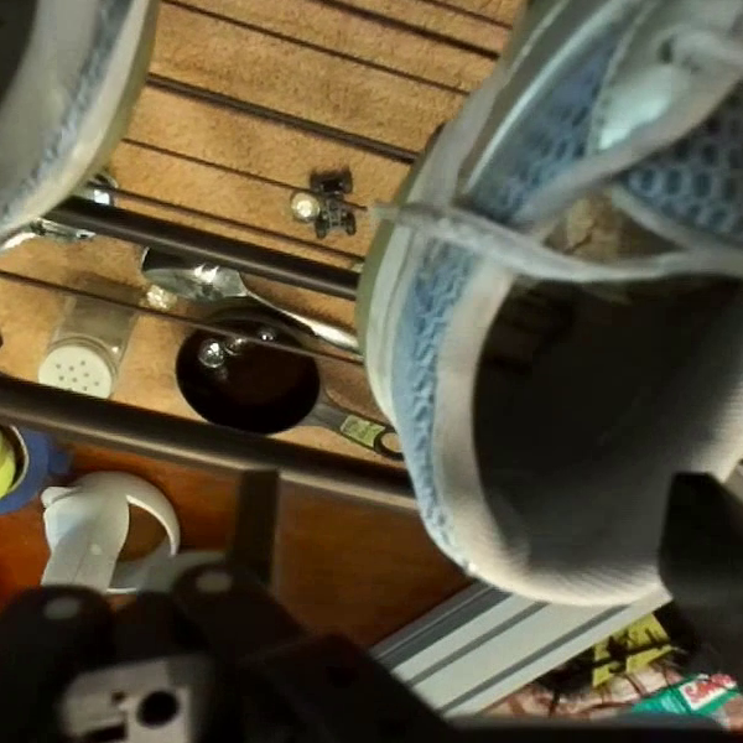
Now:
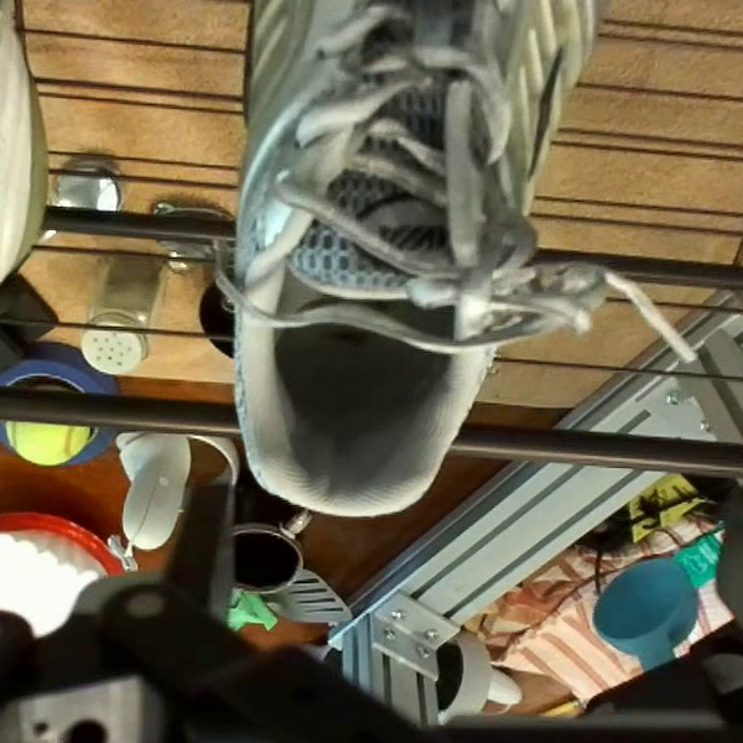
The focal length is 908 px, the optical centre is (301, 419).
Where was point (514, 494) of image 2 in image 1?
[475, 621]
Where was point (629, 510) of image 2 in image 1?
[595, 651]
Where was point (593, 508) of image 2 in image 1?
[560, 645]
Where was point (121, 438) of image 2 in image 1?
[49, 494]
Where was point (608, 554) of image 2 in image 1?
[565, 696]
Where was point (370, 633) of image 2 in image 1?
out of view
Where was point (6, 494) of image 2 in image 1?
out of view
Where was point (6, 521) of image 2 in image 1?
out of view
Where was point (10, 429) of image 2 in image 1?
out of view
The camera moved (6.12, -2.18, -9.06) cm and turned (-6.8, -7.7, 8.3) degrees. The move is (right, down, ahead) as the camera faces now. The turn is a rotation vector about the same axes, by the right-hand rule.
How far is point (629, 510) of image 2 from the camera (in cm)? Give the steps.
Match in image 1: (595, 651)
Lens distortion: small
With the camera's turn undone = (595, 651) rotated by (6.8, 7.7, -8.3) degrees = (753, 494)
Shift in x = 753 - 629 = 124 px
Pixels from centre = 753 - 301 = 452 px
Depth = (focal length × move right - pixels from centre × move ahead) / shift = (908 × 6.12 - 452 × (-9.06)) / 124 = (5556.96 - (-4095.12)) / 124 = 9652.08 / 124 = 77.8 cm
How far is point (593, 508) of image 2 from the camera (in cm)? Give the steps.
Match in image 1: (560, 645)
Lens distortion: small
With the camera's turn undone = (560, 645) rotated by (6.8, 7.7, -8.3) degrees = (715, 492)
Shift in x = 715 - 593 = 122 px
Pixels from centre = 715 - 301 = 414 px
Depth = (focal length × move right - pixels from centre × move ahead) / shift = (908 × 6.12 - 414 × (-9.06)) / 122 = (5556.96 - (-3750.84)) / 122 = 9307.8 / 122 = 76.3 cm
